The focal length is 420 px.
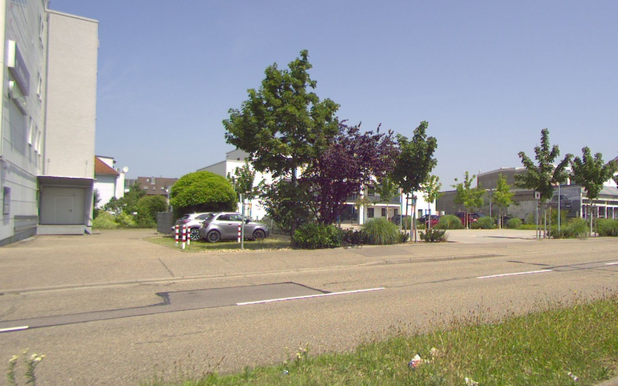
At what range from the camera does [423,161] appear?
17.9 m

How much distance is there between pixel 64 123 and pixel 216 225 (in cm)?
1639

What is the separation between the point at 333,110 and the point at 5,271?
1115cm

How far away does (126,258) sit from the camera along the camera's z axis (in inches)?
493

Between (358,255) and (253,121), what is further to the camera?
(253,121)

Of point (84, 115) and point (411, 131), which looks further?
point (84, 115)

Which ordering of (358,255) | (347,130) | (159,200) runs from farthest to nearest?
(159,200)
(347,130)
(358,255)

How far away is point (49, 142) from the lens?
99.4ft

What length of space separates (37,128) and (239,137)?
2048 centimetres

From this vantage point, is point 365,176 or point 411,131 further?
point 411,131

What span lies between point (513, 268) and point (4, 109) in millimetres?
19544

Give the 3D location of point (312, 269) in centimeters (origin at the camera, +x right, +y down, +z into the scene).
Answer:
(11, 198, 1138)

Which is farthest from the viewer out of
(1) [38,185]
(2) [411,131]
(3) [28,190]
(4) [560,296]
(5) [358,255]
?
(1) [38,185]

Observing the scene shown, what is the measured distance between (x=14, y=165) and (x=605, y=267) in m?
23.9

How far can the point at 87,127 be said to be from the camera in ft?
103

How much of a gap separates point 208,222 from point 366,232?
28.1 feet

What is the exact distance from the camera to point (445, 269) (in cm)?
1121

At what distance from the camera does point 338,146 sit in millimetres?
14224

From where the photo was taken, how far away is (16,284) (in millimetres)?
8995

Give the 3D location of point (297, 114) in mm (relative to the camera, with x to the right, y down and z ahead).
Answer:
(-374, -2567, 14435)

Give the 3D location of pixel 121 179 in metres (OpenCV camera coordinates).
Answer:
(-26.81, -1.85, 63.46)

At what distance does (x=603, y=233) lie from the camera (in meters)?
25.8

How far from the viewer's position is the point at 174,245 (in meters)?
17.3
